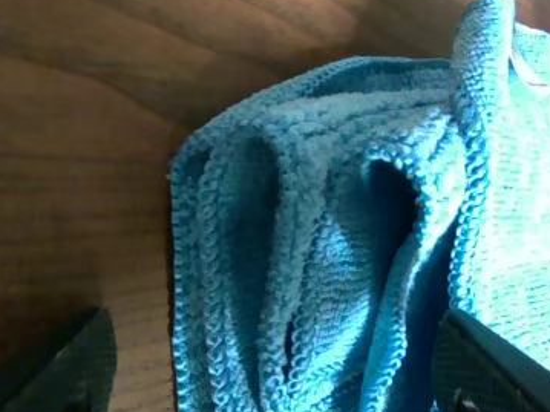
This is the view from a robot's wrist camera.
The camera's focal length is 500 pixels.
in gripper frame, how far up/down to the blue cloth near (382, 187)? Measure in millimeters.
The gripper's vertical error to the blue cloth near (382, 187), expressed in its own frame, is 24 mm up.
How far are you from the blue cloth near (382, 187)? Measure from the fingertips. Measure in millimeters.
The straight-line distance between the gripper tips and the blue cloth is 36 mm.
